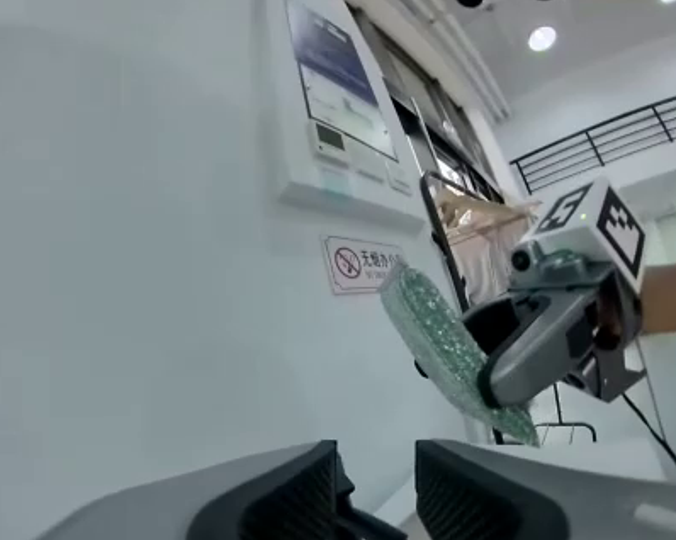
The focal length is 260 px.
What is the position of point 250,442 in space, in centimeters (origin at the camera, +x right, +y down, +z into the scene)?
(-11.6, 20.8, 27.0)

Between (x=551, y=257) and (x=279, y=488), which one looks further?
(x=551, y=257)

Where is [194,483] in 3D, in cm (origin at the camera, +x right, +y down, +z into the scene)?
(-4.9, 6.4, 6.0)

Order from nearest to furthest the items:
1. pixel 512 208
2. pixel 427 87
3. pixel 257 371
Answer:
pixel 257 371, pixel 512 208, pixel 427 87

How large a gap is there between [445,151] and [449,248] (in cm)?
204.6

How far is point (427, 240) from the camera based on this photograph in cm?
70.6

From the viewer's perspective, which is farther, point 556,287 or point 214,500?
point 556,287

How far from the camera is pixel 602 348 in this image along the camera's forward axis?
0.124 meters

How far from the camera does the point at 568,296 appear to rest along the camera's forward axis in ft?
0.398

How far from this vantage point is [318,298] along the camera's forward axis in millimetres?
425

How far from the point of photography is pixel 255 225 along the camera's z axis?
1.308 ft

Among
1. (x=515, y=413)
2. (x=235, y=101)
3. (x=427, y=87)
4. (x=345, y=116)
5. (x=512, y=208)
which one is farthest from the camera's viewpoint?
(x=427, y=87)

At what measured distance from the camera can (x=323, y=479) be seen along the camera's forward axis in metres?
0.084

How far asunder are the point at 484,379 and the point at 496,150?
5329 mm

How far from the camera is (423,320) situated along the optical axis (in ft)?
0.389

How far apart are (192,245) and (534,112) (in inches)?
259.18

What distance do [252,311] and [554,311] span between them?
336 millimetres

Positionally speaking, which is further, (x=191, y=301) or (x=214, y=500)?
(x=191, y=301)

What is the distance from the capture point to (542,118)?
159.53 inches

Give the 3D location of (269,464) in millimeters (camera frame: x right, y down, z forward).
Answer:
(-27, 68, 76)

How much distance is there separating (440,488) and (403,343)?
18.21 inches

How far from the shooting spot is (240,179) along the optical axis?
40.7cm

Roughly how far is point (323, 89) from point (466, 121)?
16.922 ft
